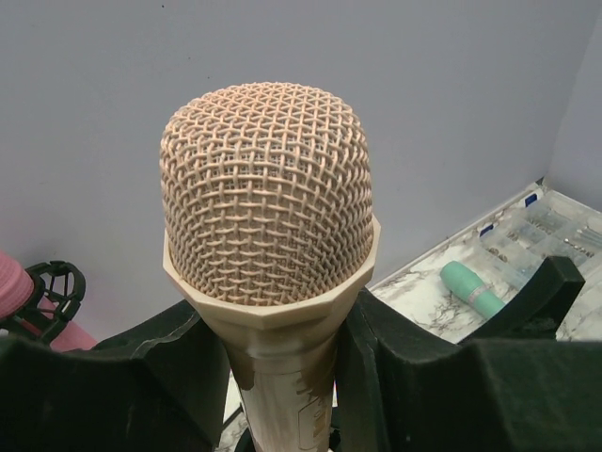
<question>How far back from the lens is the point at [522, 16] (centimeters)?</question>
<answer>The camera is 48.2 centimeters from the point at [522, 16].</answer>
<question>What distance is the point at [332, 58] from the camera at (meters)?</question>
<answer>It's about 0.379 meters away.</answer>
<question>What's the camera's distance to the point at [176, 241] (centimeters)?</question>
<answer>7.5 centimeters.</answer>
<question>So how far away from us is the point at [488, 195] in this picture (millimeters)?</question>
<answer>Maybe 680 millimeters.</answer>
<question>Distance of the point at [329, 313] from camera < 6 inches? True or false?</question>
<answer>True.</answer>
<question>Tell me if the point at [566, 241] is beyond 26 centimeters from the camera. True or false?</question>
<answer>True.</answer>
